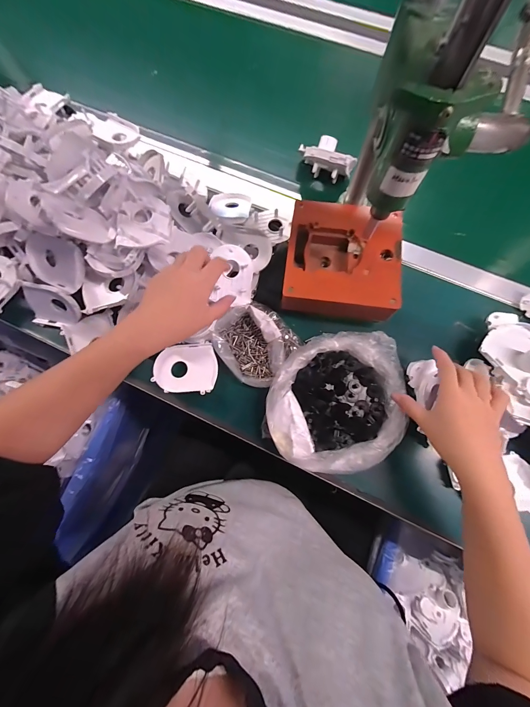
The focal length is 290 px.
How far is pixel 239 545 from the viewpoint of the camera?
0.265 meters

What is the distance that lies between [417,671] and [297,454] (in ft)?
0.638

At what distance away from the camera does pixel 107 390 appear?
0.307 metres

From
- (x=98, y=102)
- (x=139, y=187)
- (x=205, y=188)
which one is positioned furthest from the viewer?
(x=98, y=102)

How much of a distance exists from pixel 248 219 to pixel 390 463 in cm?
42.0

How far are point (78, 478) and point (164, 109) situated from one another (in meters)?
1.302

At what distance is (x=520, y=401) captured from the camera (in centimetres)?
35.5

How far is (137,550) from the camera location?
225 millimetres

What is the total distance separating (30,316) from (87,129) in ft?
0.935

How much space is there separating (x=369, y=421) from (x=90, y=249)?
0.421 metres

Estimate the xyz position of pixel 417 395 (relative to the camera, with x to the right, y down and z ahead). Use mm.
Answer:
(195, 54, 368)

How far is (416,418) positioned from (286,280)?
233 millimetres

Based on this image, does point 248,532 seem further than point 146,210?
No

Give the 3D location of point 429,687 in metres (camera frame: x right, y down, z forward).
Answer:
(0.110, 0.224, 0.192)

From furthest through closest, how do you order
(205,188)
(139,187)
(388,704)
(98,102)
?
(98,102) > (205,188) > (139,187) > (388,704)

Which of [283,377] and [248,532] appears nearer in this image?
[248,532]

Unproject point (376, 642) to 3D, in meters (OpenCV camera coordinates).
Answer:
(0.082, 0.213, 0.212)

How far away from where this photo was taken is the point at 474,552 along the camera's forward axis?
293mm

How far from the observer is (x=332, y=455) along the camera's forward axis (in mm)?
365

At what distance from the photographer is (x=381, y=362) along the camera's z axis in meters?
0.389

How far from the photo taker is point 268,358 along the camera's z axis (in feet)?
1.342

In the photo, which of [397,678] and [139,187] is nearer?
[397,678]

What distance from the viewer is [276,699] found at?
0.176 metres
